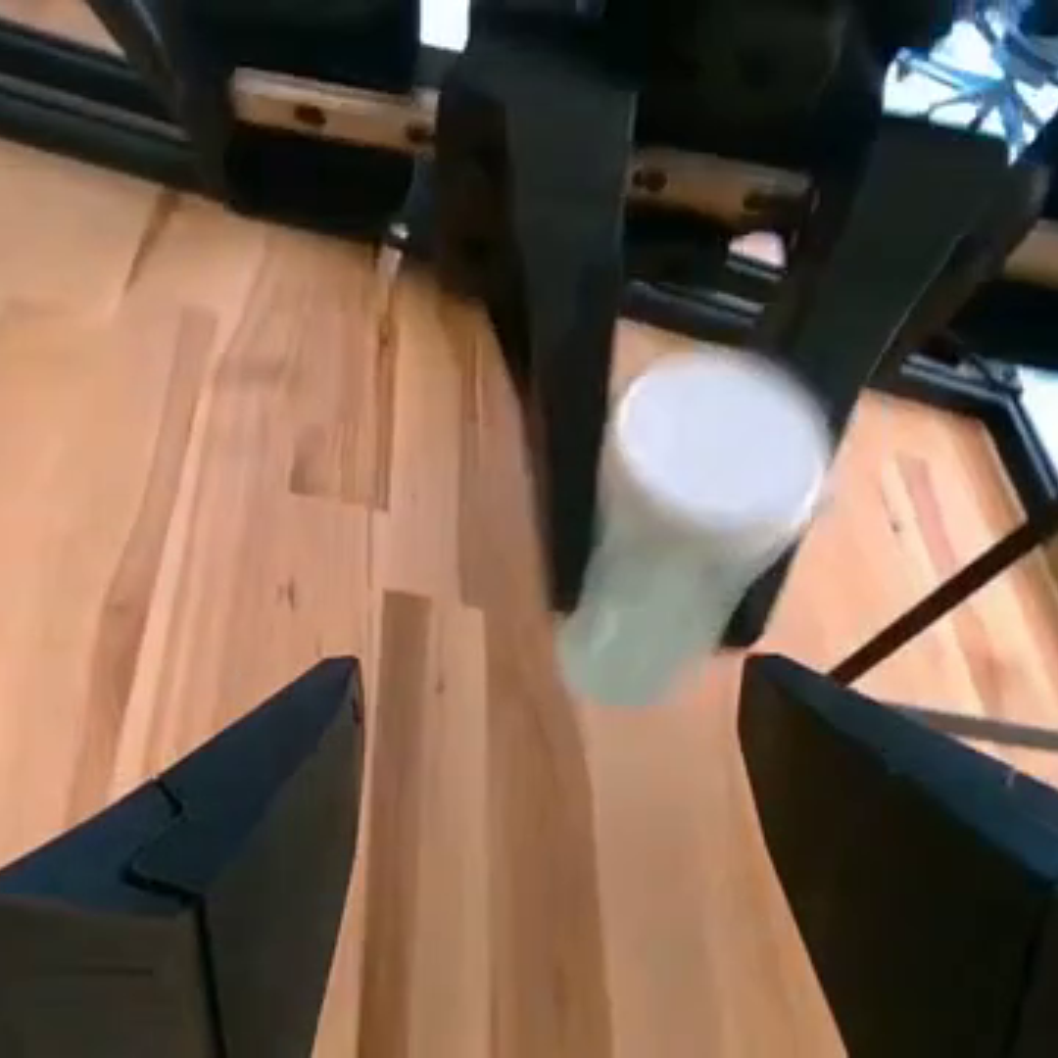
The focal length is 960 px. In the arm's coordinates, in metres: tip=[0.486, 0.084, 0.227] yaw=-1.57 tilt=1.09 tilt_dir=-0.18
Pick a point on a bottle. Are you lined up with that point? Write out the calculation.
Bottle: at (697, 530)
Spot straight below the gripper: below the picture
Gap right in the picture ~ 0.008 m
Gap up in the picture ~ 0.013 m
Picture right, in the arm's axes = (cos(yaw), sin(yaw)) = (cos(-1.57), sin(-1.57)) = (0.001, -1.000)
Picture up, in the arm's axes = (-sin(yaw), cos(yaw)) = (1.000, 0.001)
Move = gap right * picture right + gap up * picture up = 0.008 * (0.001, -1.000) + 0.013 * (1.000, 0.001) = (0.013, -0.008) m
Goal = tip + move = (0.486, 0.084) + (0.013, -0.008) = (0.499, 0.076) m
Distance to move = sqrt(0.013**2 + (-0.008)**2) = 0.015 m
Lined up (within 0.02 m)? 0.015 < 0.02, so yes
